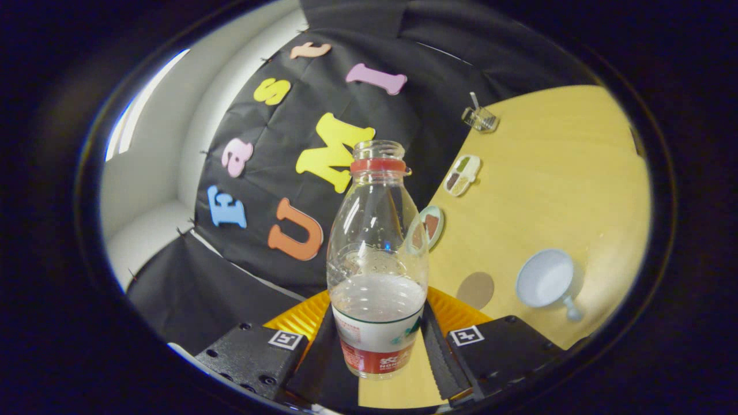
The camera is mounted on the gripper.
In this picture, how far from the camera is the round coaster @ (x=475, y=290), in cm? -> 30.6 cm
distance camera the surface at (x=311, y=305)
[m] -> 0.108 m
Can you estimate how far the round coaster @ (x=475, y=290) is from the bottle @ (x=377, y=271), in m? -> 0.324 m
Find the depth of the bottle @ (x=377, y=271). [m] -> 0.091 m
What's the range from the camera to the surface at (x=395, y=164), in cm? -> 9.7 cm
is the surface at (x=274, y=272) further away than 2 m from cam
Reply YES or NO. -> NO
